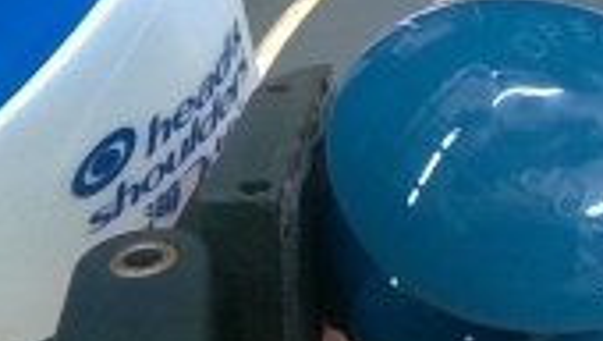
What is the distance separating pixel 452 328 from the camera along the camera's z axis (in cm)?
8.1

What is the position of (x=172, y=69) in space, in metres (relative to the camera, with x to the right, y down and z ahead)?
(-0.016, -0.013, 0.097)

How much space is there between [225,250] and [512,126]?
0.102 ft

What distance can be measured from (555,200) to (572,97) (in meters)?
0.01

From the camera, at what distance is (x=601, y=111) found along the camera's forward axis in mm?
74

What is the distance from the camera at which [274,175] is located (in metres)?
0.08

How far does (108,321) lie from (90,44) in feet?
0.11

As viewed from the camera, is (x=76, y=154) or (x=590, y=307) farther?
(x=76, y=154)

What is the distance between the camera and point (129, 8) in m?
0.09

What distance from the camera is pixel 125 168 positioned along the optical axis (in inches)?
3.99

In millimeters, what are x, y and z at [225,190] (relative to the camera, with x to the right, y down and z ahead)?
(-7, 2, 79)

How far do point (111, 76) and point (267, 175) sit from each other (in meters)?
0.02

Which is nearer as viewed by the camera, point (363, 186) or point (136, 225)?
point (363, 186)

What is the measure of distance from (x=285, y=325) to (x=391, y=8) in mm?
196

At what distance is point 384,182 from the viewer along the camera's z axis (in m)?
0.08

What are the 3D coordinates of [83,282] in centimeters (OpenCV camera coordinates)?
(-1.9, 1.0, 7.3)

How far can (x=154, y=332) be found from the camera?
66mm

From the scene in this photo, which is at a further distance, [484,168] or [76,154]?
[76,154]

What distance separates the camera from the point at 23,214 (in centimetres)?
9.5

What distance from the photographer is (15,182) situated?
0.301 ft

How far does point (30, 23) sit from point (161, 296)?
0.03 meters
